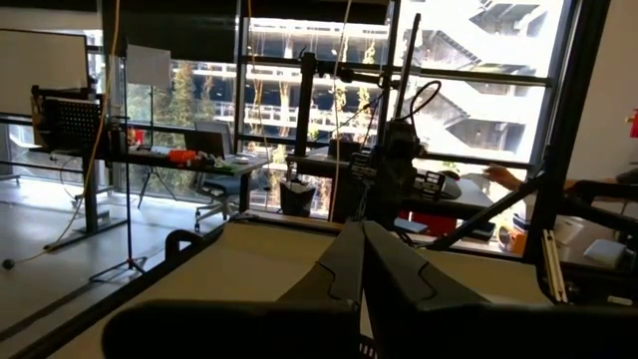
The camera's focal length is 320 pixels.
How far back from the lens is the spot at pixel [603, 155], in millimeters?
2541 mm
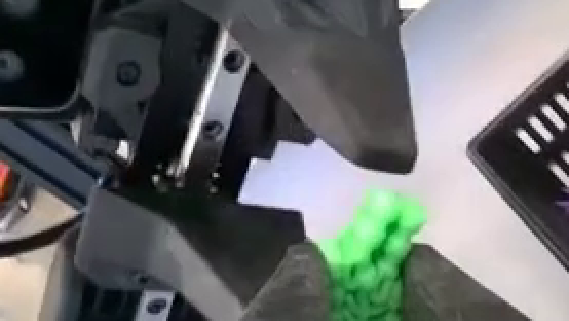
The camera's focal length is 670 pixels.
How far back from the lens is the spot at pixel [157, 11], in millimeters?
176 mm
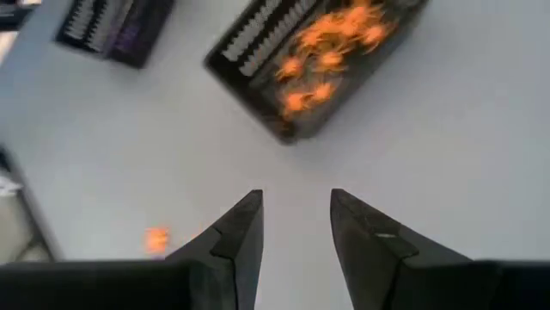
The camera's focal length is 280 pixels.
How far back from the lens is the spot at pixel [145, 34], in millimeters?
331 mm
